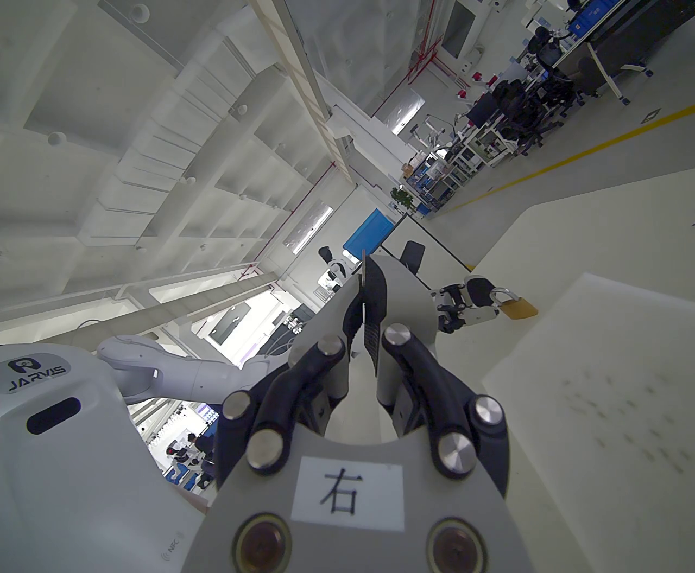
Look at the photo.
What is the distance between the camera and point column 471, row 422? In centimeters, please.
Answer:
about 7.0cm
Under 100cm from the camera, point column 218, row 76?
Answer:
no
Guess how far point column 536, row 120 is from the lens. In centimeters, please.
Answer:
about 364.7cm
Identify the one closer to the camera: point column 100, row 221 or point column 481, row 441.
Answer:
point column 481, row 441
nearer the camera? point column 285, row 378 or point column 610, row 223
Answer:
point column 285, row 378
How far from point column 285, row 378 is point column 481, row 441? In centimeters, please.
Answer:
about 5.8cm
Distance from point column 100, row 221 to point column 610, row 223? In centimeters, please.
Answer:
about 379.0cm
